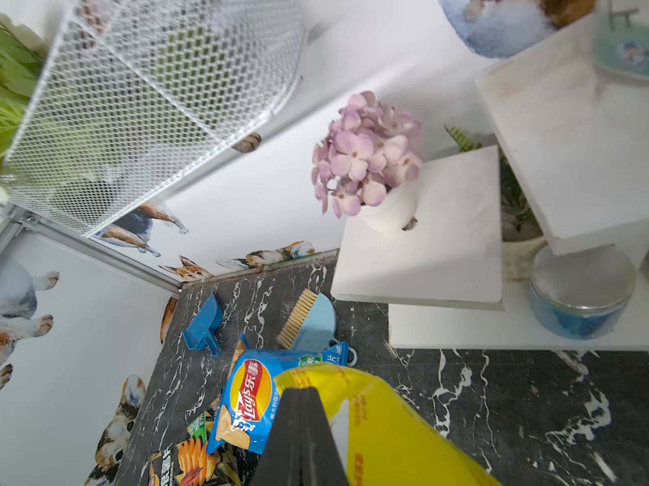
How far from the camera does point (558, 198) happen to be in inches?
6.29

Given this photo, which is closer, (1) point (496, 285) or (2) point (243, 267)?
(1) point (496, 285)

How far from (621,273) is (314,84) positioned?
1.041 feet

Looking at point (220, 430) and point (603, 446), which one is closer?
point (603, 446)

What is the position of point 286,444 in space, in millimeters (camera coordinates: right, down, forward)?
(-10, 46, 66)

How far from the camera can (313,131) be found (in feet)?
1.169

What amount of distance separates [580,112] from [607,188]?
0.168 ft

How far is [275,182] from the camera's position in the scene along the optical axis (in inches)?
17.45

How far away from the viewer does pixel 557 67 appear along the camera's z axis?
194 millimetres

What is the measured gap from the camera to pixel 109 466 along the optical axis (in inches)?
25.31

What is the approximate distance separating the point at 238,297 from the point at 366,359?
14.32 inches

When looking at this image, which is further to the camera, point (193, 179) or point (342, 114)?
point (193, 179)

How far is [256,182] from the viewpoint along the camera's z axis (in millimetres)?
445

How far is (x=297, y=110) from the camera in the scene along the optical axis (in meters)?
0.334

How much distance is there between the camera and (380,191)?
224 mm

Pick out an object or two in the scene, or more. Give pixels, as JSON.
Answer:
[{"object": "yellow chips bag", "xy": [377, 425]}]

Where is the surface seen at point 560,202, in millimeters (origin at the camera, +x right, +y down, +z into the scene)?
(126, -20, 159)

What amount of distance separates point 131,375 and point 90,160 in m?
0.715
